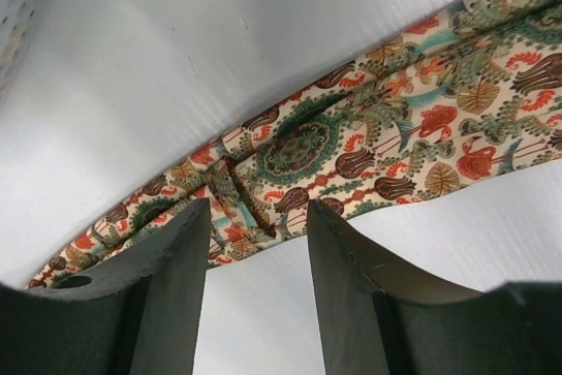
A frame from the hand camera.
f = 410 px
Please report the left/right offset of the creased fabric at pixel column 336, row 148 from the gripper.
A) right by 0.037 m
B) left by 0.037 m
A)
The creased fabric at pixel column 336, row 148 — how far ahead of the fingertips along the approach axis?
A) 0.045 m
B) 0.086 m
A)
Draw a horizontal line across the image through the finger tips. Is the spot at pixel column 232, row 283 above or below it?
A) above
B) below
B)
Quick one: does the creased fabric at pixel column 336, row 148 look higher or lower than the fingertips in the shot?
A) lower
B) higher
B)
